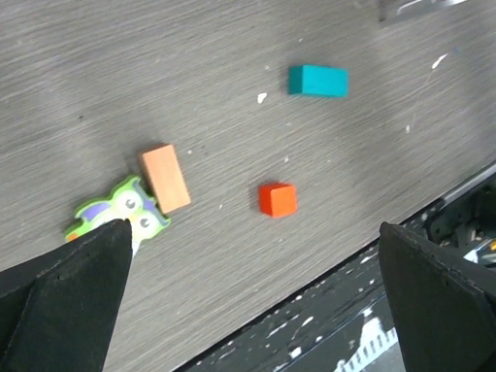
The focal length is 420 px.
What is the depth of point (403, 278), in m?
0.124
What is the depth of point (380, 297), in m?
0.474
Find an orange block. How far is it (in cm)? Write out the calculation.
Pixel: (277, 193)
Edges: (259, 200), (296, 200)
Apparent size = 296 − 259 = 37 px
Real size ≈ 3.3 cm
Distance = focal length × real size ÷ apparent size = 420 × 3.3 ÷ 37 = 37.5 cm
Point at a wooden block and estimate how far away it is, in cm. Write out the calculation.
Pixel: (159, 159)
Edges: (155, 149), (175, 209)
Apparent size = √((175 − 155)² + (209 − 149)²) = 63 px
Real size ≈ 4.9 cm
Distance = focal length × real size ÷ apparent size = 420 × 4.9 ÷ 63 = 32.7 cm
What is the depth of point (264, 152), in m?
0.389
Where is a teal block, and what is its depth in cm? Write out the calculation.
Pixel: (316, 80)
Edges: (289, 79), (347, 83)
Apparent size = √((347 − 289)² + (83 − 79)²) = 58 px
Real size ≈ 5.5 cm
Distance = focal length × real size ÷ apparent size = 420 × 5.5 ÷ 58 = 39.8 cm
